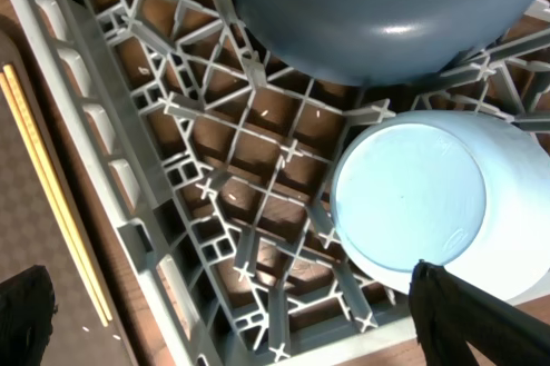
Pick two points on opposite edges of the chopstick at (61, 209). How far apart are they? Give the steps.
Physical span ≈ 24.1 cm
Edges: (3, 68), (108, 321)
Apparent span = √((108 - 3)² + (321 - 68)²) = 274 px
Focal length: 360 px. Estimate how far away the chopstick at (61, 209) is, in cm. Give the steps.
Depth = focal length × physical span / apparent span = 360 × 24.1 / 274 = 31.7 cm
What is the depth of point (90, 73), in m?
0.245
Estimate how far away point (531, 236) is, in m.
0.181
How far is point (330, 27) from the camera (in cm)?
19.4
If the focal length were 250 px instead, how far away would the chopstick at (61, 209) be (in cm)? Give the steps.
Depth = focal length × physical span / apparent span = 250 × 24.1 / 274 = 22.0 cm
